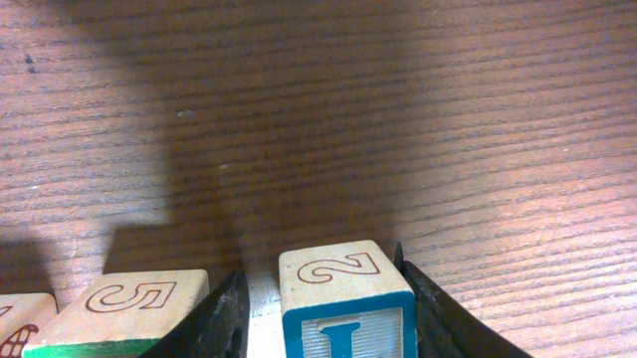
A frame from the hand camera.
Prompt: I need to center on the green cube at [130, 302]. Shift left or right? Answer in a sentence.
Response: The green cube at [130, 302] lies to the gripper's left.

